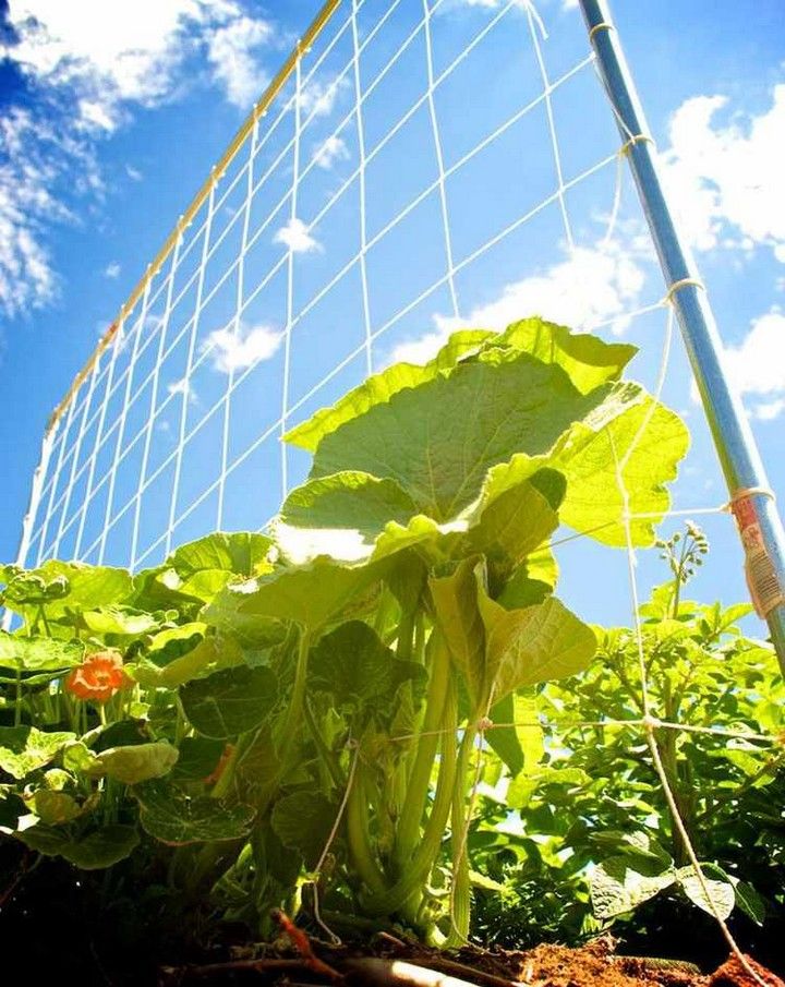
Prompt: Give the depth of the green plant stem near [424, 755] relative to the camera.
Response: About 1.034 metres.

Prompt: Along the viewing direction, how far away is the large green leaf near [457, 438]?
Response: It's about 1.082 metres away.

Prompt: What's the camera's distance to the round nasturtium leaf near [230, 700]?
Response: Its depth is about 1.021 metres.

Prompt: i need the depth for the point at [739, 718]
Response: Roughly 1.389 metres from the viewpoint.

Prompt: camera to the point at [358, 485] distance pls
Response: About 1.026 metres from the camera.

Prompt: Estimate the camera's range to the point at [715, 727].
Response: It's 1.381 metres away.

